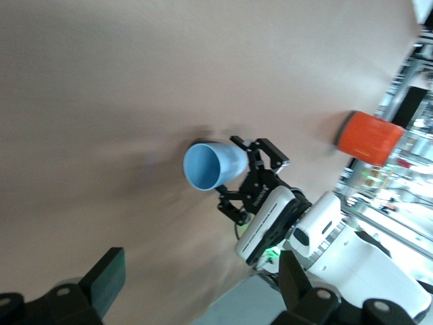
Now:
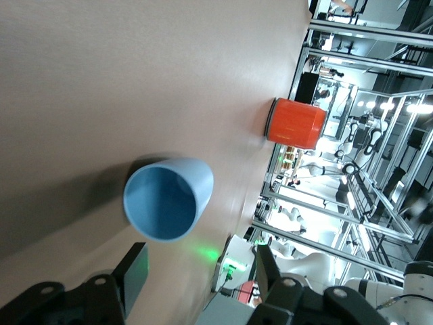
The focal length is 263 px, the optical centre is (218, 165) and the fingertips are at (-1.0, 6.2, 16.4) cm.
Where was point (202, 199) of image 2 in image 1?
[228, 171]
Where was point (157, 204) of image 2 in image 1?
[204, 169]
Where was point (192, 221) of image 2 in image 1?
[216, 181]
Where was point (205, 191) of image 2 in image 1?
[234, 168]
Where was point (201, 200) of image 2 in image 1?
[226, 171]
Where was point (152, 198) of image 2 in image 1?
[202, 167]
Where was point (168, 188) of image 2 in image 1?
[214, 162]
